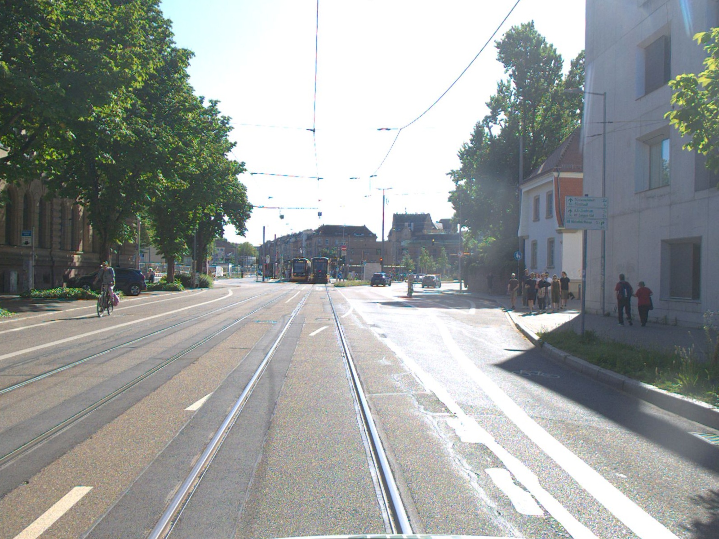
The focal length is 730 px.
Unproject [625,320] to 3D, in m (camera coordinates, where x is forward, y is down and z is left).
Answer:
(22.84, 1.55, -8.39)

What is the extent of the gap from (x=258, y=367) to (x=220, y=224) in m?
53.0

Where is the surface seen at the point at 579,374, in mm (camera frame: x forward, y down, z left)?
(12259, 1701, -3724)

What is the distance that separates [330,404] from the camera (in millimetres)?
8423

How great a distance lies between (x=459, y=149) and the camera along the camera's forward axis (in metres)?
70.6

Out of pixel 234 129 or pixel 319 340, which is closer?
pixel 319 340

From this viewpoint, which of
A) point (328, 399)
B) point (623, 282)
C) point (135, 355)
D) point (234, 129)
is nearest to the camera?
point (328, 399)

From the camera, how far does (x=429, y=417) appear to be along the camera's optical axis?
772 centimetres

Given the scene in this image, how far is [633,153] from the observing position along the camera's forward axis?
26653 mm

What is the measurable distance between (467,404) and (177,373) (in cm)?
468

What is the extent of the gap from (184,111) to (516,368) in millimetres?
27804

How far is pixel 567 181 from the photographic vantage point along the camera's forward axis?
4688cm

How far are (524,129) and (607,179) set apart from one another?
41052 millimetres

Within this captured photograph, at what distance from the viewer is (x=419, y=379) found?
1032 cm

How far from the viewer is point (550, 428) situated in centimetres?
719

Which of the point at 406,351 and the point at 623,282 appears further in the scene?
the point at 623,282

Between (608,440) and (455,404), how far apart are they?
6.63ft

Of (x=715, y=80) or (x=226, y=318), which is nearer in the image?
(x=715, y=80)

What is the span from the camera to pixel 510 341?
739 inches

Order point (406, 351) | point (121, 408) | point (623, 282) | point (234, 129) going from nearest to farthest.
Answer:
1. point (121, 408)
2. point (406, 351)
3. point (623, 282)
4. point (234, 129)

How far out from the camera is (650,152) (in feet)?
85.5

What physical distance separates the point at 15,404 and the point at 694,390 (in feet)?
27.5

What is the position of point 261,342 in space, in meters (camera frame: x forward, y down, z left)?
(15.64, 1.50, 2.10)
